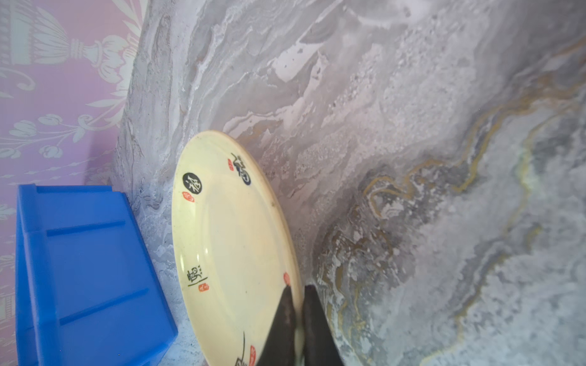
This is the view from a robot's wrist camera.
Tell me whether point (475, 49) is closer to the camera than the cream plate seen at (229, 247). yes
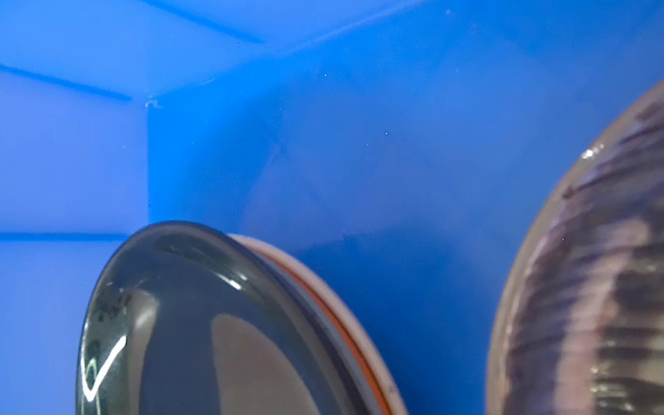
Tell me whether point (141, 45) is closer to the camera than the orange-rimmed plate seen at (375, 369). no
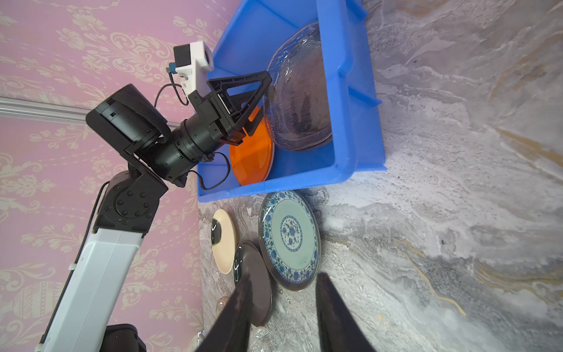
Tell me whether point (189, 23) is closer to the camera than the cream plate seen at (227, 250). yes
